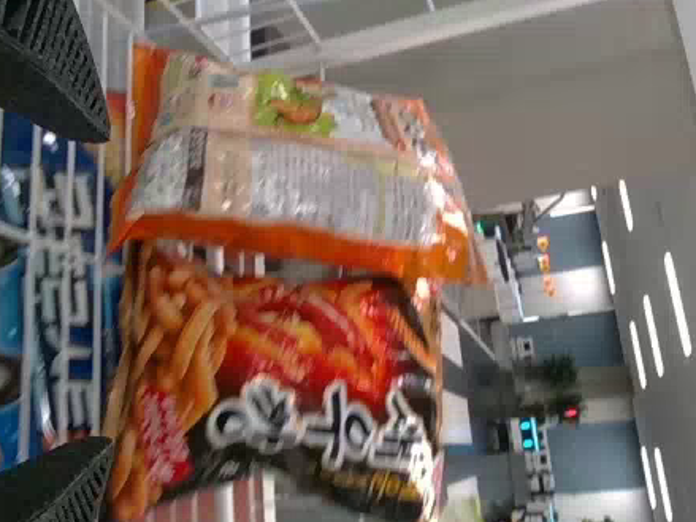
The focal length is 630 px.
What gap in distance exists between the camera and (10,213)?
1.262 feet

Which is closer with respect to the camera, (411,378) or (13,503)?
(13,503)

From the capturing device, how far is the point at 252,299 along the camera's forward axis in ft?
1.180

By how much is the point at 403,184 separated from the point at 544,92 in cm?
138.0

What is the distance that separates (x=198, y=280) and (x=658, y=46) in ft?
4.849

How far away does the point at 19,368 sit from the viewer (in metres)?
0.368

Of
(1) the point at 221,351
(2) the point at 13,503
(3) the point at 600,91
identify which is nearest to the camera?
(2) the point at 13,503

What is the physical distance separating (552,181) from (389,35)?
1.693 metres

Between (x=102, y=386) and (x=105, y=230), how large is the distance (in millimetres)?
99

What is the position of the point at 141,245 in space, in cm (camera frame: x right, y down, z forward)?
(-12.4, -0.9, 37.8)

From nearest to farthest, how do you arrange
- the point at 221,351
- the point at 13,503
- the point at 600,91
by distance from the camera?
the point at 13,503, the point at 221,351, the point at 600,91

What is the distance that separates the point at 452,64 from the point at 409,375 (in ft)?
4.620

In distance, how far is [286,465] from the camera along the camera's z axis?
1.072ft

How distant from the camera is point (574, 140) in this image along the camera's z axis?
181.8 centimetres

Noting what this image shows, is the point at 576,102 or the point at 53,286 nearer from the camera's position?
the point at 53,286

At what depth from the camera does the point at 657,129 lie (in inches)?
70.42

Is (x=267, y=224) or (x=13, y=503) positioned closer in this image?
(x=13, y=503)

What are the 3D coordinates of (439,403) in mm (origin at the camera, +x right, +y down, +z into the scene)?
(57, 88, 383)

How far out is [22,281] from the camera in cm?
37.9

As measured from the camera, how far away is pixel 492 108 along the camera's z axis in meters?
1.671

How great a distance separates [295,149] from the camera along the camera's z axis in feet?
1.219

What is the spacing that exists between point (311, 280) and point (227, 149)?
0.095 meters

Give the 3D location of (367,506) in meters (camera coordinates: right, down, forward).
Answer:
(0.011, 0.139, 0.348)
